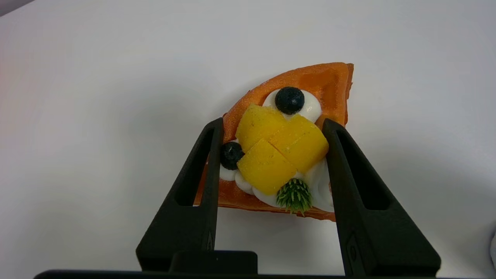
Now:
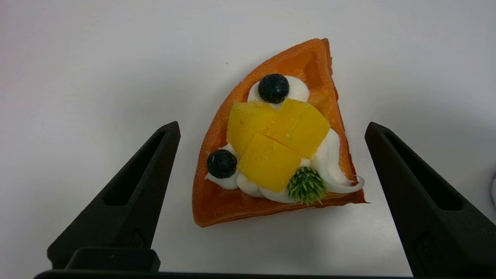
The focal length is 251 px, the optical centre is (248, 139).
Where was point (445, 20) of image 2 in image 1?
[453, 56]
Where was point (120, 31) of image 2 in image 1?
[114, 56]
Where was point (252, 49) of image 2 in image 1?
[253, 79]
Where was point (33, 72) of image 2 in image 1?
[21, 96]
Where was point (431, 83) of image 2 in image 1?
[440, 121]
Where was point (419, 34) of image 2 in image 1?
[427, 69]
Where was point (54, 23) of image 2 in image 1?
[44, 45]
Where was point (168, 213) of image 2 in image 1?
hidden
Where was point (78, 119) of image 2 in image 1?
[68, 149]
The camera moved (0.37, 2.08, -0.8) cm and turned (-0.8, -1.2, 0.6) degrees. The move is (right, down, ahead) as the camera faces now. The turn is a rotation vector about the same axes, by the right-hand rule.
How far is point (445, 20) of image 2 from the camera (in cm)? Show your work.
In image 1: (453, 56)
Lens distortion: small
Corrected for the turn = (453, 56) rotated by (0.8, 1.2, -0.6) degrees = (462, 48)
Parallax in y = 48 - 20 = 28 px
Pixels from centre = 48 - 139 = -91 px
Depth = (focal length · move down - pixels from centre · move ahead) / parallax = (251 · 2.08 - (-91) · (-0.8)) / 28 = (522.08 - 72.8) / 28 = 449.28 / 28 = 16.0 cm
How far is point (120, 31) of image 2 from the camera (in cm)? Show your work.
In image 1: (114, 56)
Lens distortion: small
Corrected for the turn = (114, 56) rotated by (0.8, 1.2, -0.6) degrees = (119, 54)
Parallax in y = 54 - 31 = 23 px
Pixels from centre = 54 - 139 = -85 px
Depth = (focal length · move down - pixels from centre · move ahead) / parallax = (251 · 2.08 - (-85) · (-0.8)) / 23 = (522.08 - 68) / 23 = 454.08 / 23 = 19.7 cm
